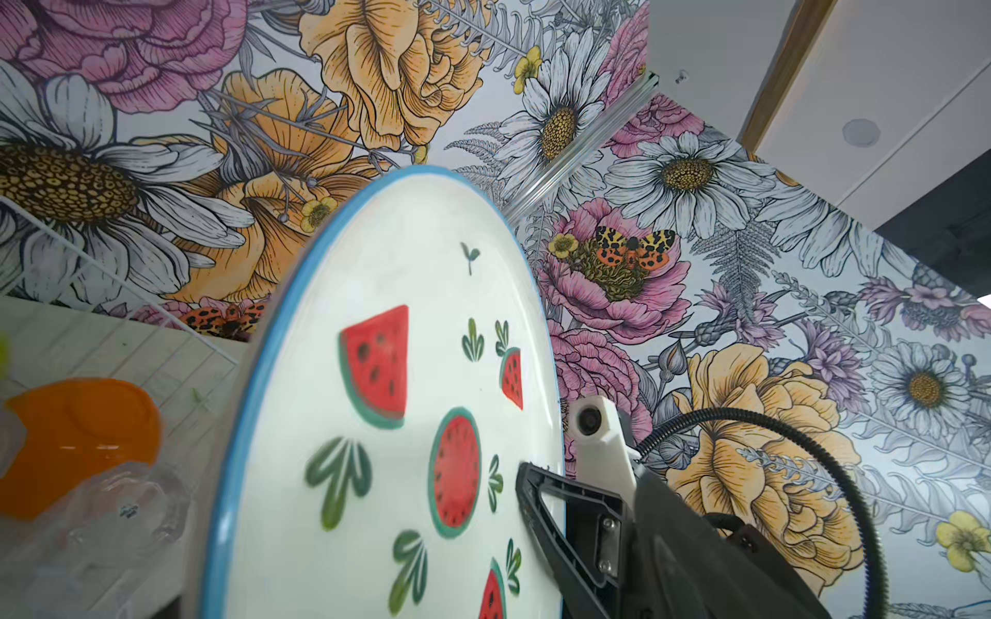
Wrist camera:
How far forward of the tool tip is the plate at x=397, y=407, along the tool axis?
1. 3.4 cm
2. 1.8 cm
2
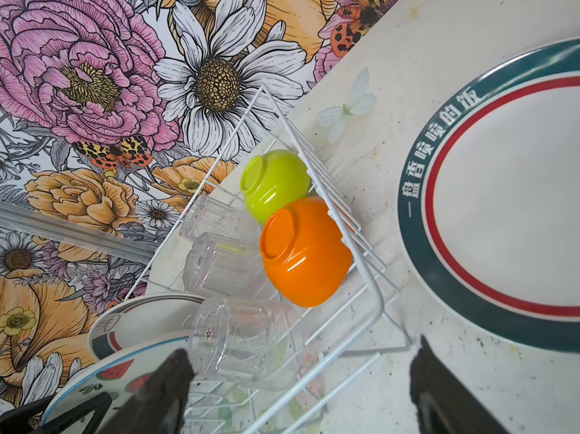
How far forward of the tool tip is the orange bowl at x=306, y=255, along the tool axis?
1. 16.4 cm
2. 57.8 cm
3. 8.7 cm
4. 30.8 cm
1
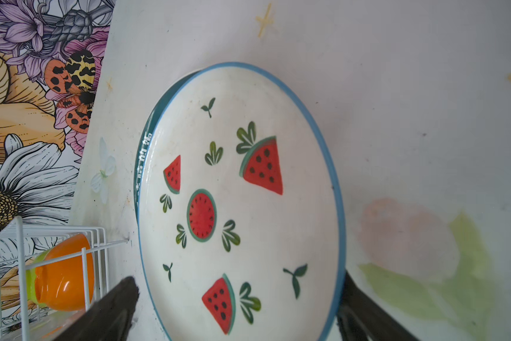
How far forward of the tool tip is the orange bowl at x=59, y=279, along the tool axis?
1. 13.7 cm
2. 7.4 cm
1
